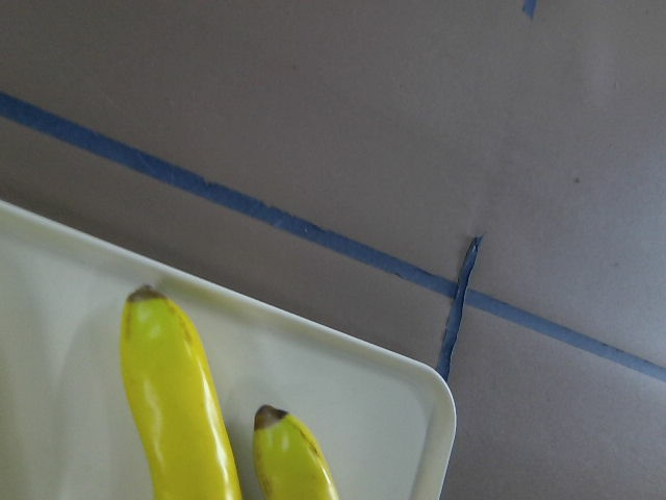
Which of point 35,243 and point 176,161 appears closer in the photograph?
point 35,243

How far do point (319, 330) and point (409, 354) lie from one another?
63 mm

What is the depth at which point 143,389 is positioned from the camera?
19.6 centimetres

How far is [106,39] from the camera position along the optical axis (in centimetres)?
22.8

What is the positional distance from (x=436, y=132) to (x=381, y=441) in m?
0.187

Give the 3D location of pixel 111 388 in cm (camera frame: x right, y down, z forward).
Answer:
(-9.9, 6.0, 21.6)

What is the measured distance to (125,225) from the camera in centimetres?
22.5

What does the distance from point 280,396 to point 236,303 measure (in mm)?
53

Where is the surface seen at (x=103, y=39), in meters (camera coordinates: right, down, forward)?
(-0.108, -0.101, 0.227)

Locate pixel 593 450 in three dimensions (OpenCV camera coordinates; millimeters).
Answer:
(184, 140, 341)

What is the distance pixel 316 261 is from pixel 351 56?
122 millimetres

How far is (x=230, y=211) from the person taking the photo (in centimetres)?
24.6

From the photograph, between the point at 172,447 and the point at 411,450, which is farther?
the point at 411,450

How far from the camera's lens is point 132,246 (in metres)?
0.226

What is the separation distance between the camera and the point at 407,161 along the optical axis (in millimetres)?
294

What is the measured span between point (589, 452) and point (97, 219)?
0.348 meters

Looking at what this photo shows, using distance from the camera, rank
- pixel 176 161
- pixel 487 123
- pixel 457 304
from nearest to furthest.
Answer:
pixel 176 161 → pixel 457 304 → pixel 487 123

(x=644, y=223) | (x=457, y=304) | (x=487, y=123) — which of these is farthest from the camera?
(x=644, y=223)

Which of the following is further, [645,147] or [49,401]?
[645,147]

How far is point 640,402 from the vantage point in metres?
0.366

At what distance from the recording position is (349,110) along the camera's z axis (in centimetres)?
28.0

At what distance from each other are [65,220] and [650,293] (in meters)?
0.408

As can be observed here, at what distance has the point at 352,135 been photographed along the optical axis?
27.9 cm
